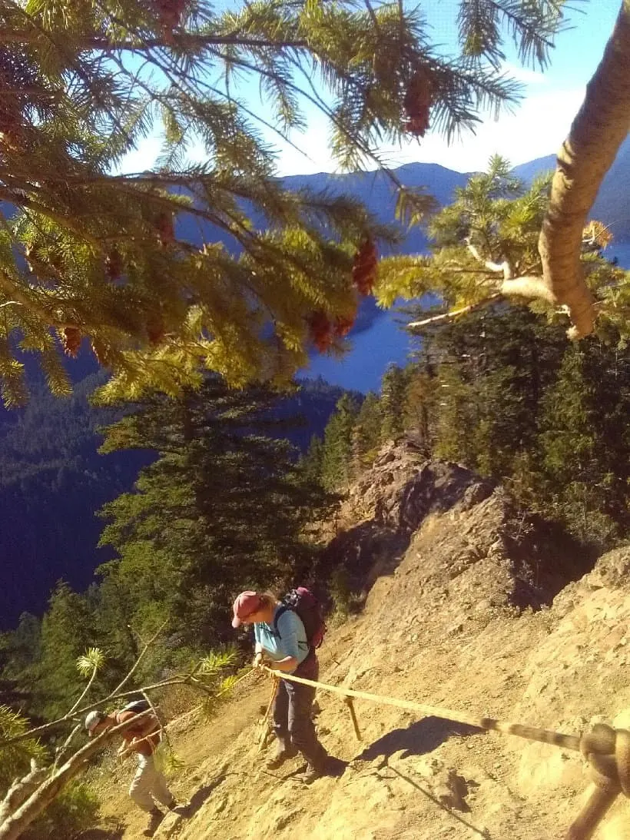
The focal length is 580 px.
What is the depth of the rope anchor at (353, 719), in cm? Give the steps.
Edge pixels: (347, 696), (361, 741)
Actual size ≈ 37.4 cm
Size in the image = √((361 - 347)² + (741 - 696)²) = 47 px
Depth = focal length · actual size / size in the image = 580 · 37.4 / 47 = 461.5 cm
